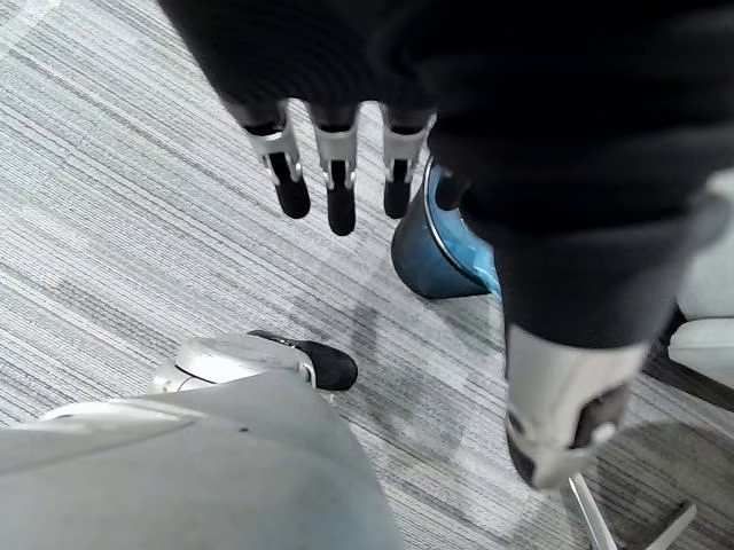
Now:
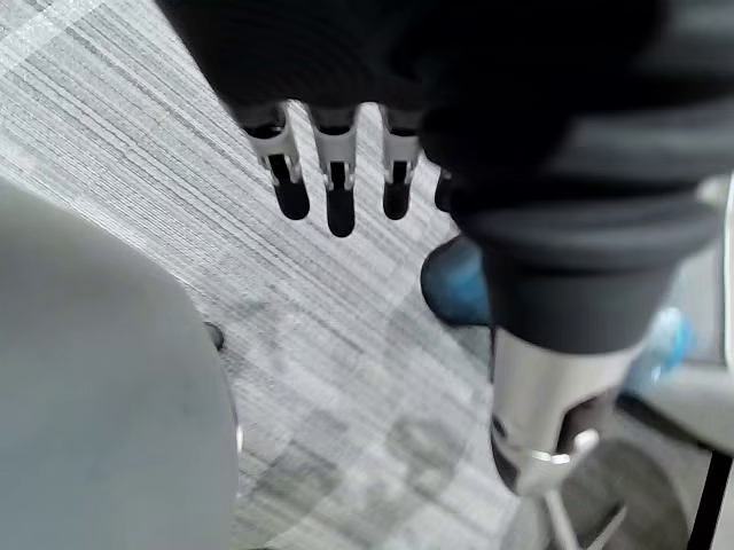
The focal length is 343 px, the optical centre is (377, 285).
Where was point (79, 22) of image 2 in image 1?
[20, 42]
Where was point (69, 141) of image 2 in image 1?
[15, 155]
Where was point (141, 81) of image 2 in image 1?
[78, 87]
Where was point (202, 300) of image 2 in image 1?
[147, 295]
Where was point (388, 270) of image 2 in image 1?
[351, 246]
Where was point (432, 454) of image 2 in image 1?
[421, 445]
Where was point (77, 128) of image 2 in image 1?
[21, 142]
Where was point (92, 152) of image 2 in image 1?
[35, 162]
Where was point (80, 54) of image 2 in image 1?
[22, 72]
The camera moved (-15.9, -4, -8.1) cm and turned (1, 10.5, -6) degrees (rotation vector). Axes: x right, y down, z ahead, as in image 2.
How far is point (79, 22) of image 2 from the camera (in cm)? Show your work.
Same point in image 1: (20, 42)
Lens distortion: too large to triangulate
Depth ≈ 49.9 cm
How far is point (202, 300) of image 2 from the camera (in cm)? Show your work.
Same point in image 1: (147, 295)
Lens distortion: small
Without the rotation = (147, 295) rotated by (-1, -10.5, 6) degrees = (42, 271)
Shift in x = 42 − 202 = -160 px
Pixels from centre = 42 − 377 = -335 px
Depth = (focal length × move right − pixels from centre × move ahead) ÷ shift = (343 × (-15.9) − (-335) × (-8.1)) ÷ (-160) = (-5453.7 − 2713.5) ÷ (-160) = -8167.2 ÷ (-160) = 51.0 cm
